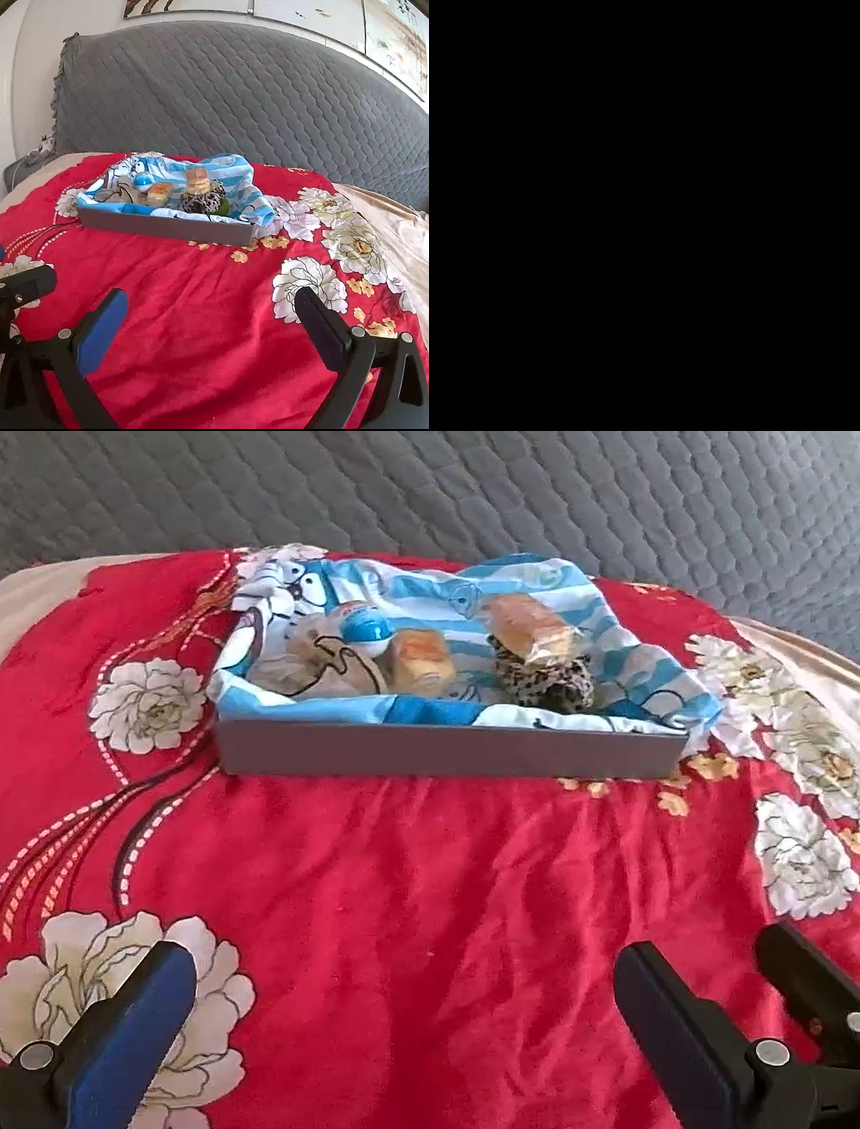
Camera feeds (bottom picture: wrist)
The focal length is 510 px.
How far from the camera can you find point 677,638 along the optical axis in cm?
49.3

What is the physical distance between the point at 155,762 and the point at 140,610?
0.704ft

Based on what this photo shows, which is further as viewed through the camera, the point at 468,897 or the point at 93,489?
the point at 93,489

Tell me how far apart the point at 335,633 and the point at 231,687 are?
0.093m

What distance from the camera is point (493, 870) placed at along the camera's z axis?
9.87 inches

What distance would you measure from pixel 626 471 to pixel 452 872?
67.8cm

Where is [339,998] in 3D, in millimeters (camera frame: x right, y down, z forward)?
(-37, 90, 194)

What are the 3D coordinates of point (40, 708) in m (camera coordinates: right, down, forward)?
(-0.262, -0.052, 0.267)

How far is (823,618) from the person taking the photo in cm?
77.9

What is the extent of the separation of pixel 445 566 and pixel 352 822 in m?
0.407

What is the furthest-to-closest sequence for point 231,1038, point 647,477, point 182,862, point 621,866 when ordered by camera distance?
1. point 647,477
2. point 621,866
3. point 182,862
4. point 231,1038

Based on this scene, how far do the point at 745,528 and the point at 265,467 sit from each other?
76.3 cm

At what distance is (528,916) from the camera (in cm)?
23.1

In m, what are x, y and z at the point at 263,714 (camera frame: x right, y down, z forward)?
(-0.086, -0.035, 0.253)

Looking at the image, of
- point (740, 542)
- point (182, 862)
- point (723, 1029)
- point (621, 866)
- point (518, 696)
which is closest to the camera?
point (723, 1029)

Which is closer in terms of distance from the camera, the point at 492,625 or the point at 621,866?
the point at 621,866

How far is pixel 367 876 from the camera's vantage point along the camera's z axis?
24.3cm

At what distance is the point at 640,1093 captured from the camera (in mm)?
167

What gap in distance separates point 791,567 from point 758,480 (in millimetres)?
184

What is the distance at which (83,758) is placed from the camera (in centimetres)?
25.8

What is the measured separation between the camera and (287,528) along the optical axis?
1.943 ft

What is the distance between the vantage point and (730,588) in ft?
2.383

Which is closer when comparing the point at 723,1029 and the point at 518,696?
the point at 723,1029
